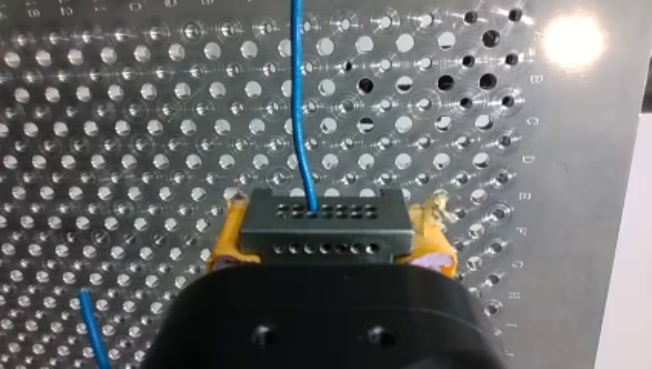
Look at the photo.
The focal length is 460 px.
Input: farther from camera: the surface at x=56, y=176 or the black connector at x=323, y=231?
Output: The surface at x=56, y=176
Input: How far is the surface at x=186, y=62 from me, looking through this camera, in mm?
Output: About 250 millimeters
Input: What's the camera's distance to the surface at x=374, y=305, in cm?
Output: About 8 centimeters
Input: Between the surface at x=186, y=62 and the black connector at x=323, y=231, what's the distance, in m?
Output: About 0.17 meters
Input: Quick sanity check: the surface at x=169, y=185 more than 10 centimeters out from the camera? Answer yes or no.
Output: Yes
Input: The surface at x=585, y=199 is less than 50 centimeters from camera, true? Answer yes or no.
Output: Yes
